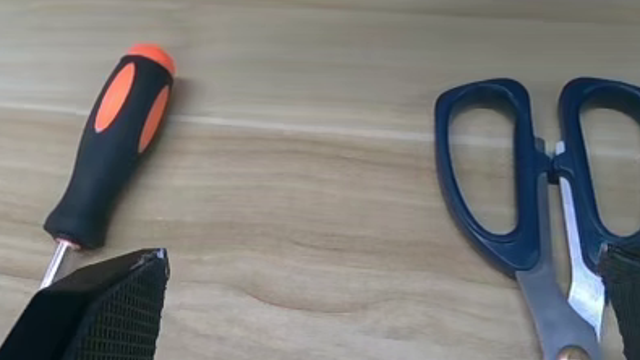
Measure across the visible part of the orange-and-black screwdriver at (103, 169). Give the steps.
Physical size ≈ 2.2 cm
Endpoints: (77, 156), (126, 181)
Apparent size = √((126 − 77)² + (181 − 156)²) = 55 px
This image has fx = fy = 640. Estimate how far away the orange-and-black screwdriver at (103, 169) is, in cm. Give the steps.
Depth = focal length × physical size / apparent size = 640 × 2.2 / 55 = 25.6 cm
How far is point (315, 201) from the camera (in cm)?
24.2
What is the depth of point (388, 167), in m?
0.246
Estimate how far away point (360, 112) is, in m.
0.260
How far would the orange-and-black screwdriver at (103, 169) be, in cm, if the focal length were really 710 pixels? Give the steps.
Depth = focal length × physical size / apparent size = 710 × 2.2 / 55 = 28.4 cm
